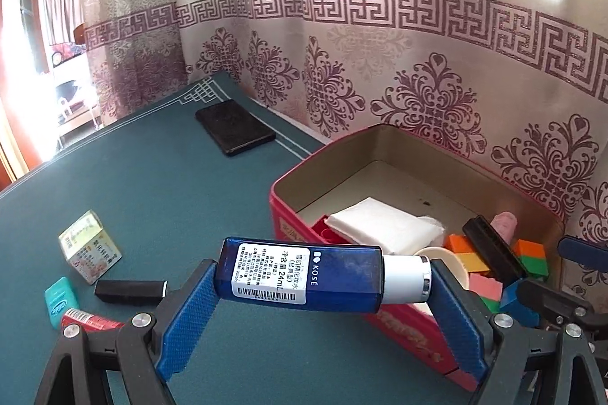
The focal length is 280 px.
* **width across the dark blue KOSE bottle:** 1.0 inches
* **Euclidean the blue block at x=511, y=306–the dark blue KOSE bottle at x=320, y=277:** 6.1 inches
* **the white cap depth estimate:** 3.9 inches
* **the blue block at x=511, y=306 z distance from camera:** 6.0 inches
